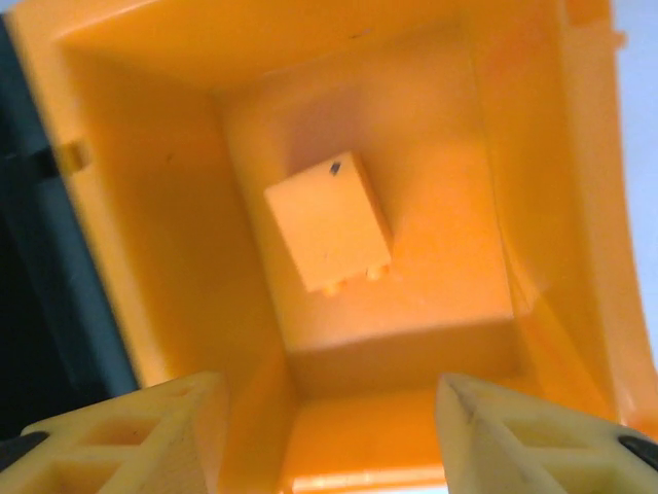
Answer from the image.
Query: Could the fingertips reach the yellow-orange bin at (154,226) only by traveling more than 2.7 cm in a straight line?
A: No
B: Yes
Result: B: Yes
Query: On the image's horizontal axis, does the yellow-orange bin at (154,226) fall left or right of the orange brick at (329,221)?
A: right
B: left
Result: B: left
